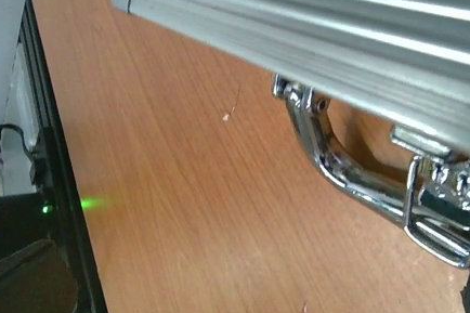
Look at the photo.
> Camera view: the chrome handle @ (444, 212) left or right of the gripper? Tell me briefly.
The chrome handle @ (444, 212) is positioned to the gripper's right.
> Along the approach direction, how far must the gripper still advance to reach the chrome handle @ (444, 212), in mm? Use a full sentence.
Projected onto the approach axis, the distance from the fingertips to the chrome handle @ (444, 212) comes to 7 mm.
